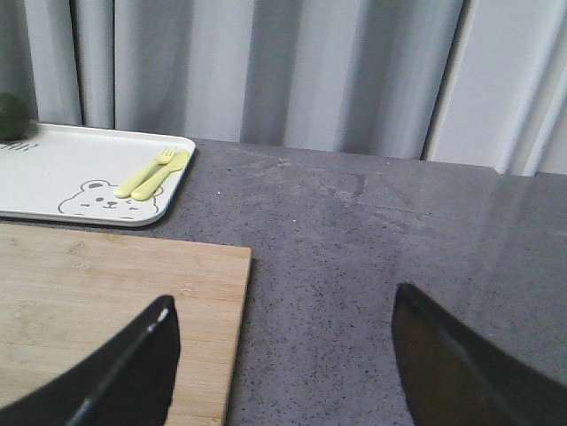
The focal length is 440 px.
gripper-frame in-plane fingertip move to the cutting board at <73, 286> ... Left: 18.7 cm, down: 13.4 cm.
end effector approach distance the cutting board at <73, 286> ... 23.8 cm.
